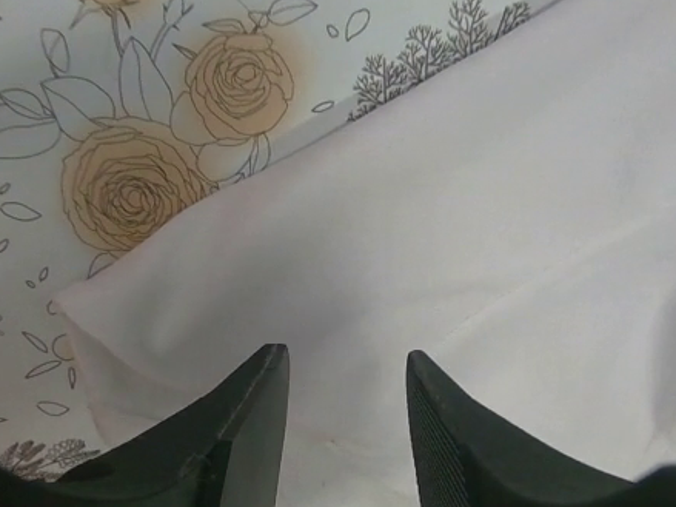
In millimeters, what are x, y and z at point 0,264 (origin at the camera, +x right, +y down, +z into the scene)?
(-93, 3, 167)

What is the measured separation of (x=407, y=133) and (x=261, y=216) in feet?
0.152

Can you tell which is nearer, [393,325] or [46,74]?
[46,74]

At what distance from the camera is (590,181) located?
178 mm

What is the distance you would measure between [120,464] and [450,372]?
13.8 centimetres

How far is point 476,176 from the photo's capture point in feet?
0.570

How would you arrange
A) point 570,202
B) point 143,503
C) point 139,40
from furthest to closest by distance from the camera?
1. point 570,202
2. point 139,40
3. point 143,503

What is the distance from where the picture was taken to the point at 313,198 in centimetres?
17.1

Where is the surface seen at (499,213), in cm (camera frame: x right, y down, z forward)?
(4.8, -1.2, 17.9)

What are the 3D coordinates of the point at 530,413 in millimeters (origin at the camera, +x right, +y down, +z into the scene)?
(67, 56, 207)

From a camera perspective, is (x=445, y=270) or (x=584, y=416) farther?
(x=584, y=416)

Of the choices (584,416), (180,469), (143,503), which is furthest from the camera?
(584,416)

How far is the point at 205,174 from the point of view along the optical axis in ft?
0.541

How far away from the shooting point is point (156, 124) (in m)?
0.159

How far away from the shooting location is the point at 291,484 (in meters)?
0.206

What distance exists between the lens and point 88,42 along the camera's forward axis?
0.150 m

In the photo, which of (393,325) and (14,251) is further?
(393,325)

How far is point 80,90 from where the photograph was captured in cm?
15.4

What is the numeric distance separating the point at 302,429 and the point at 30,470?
8.9cm

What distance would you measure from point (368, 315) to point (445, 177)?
47 mm

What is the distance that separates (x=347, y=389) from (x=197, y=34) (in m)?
0.113

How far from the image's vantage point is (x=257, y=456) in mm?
107

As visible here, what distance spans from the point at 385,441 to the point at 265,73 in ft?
0.409
